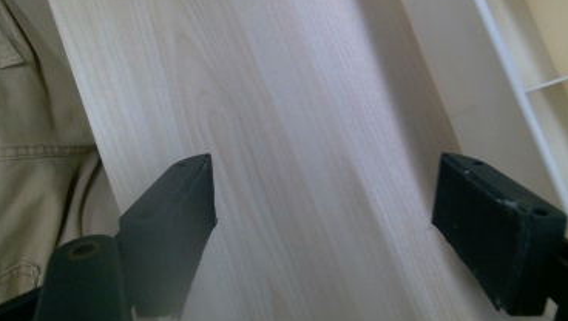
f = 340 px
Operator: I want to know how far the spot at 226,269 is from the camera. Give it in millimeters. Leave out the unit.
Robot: 191
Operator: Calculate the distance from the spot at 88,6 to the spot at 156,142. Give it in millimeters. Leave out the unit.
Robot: 97
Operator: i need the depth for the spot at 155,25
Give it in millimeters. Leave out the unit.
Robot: 201
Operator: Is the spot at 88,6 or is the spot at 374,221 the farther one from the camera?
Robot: spot at 88,6
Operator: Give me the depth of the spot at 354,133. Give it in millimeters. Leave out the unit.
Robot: 182
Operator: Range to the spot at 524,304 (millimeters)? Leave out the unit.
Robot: 68
